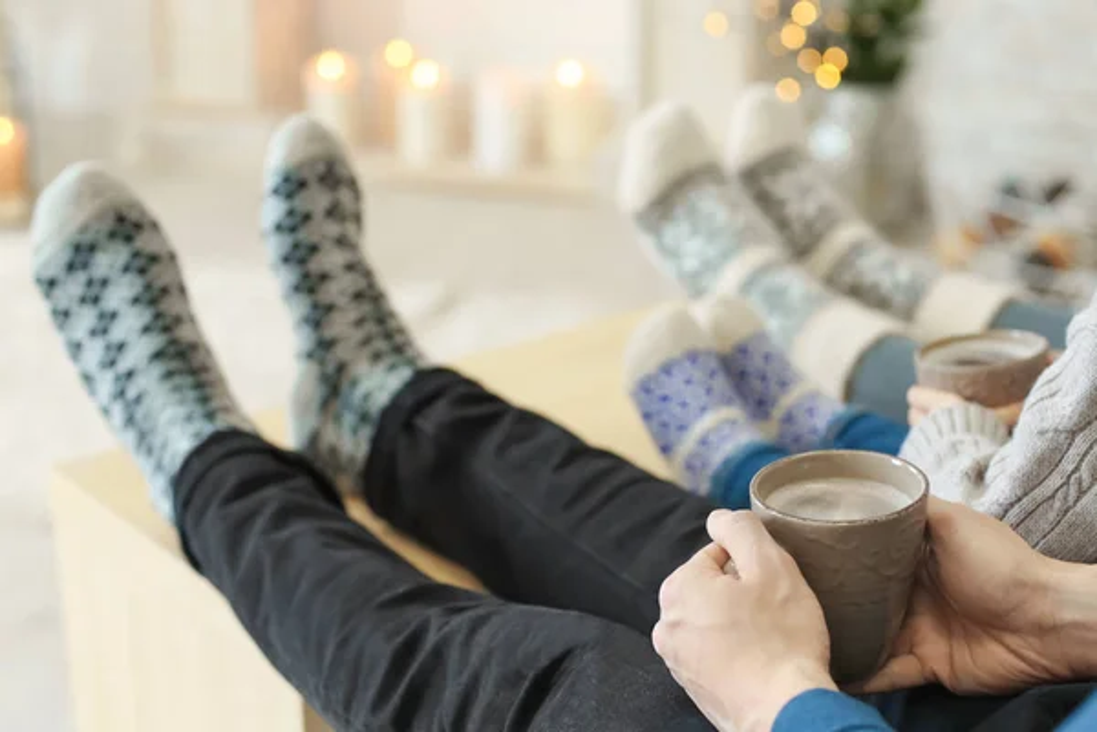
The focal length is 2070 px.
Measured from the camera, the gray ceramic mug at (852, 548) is 95 cm away.
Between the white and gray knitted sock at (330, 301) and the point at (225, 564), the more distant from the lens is the white and gray knitted sock at (330, 301).
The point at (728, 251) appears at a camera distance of 155 cm.
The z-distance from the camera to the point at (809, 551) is 95 cm.
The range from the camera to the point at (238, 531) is 117 cm.
